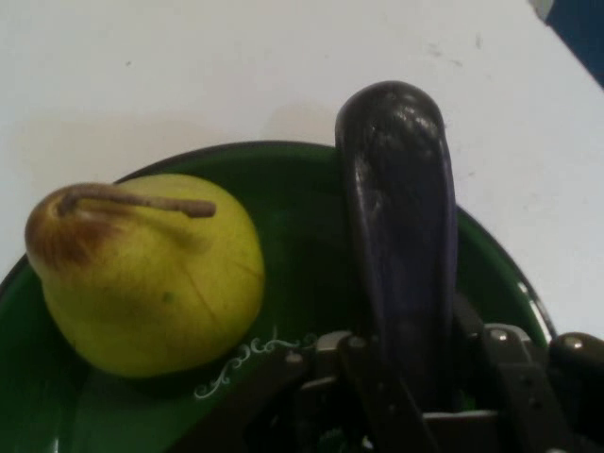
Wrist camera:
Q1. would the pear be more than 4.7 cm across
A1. Yes

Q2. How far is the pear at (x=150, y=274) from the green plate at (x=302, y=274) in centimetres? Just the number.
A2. 9.0

